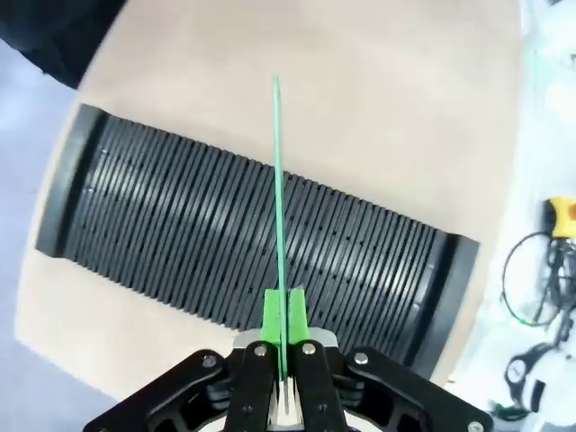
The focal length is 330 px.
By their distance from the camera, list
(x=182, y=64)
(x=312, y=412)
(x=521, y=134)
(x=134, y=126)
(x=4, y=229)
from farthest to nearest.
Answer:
(x=4, y=229)
(x=521, y=134)
(x=182, y=64)
(x=134, y=126)
(x=312, y=412)

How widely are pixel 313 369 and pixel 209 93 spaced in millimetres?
342

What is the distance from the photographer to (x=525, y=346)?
427 mm

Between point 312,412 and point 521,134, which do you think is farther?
point 521,134

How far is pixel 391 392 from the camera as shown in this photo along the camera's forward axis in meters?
0.086

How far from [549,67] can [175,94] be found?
83.7 cm

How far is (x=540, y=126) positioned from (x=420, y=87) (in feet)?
1.389

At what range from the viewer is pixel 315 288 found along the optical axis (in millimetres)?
338

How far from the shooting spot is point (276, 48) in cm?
36.2

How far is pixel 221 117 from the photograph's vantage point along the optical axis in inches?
14.03

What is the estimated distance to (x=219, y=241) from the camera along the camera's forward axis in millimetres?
333

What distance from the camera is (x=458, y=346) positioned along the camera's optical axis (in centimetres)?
36.7

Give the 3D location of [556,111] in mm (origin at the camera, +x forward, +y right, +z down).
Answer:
(549, 636, -260)

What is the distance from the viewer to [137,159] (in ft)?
1.078

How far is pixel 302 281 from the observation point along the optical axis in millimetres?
338

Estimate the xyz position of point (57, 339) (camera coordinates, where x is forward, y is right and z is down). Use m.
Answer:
(0.332, -0.301, 0.155)

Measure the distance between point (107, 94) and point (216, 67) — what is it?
144 millimetres

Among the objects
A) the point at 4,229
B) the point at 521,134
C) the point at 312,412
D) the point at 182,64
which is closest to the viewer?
the point at 312,412

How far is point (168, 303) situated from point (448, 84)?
1.451 feet

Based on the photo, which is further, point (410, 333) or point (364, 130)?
point (364, 130)

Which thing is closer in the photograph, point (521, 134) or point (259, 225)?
point (259, 225)

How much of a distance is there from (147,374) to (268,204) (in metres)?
0.249

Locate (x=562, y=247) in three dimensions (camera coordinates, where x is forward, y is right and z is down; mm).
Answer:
(503, 572, 54)
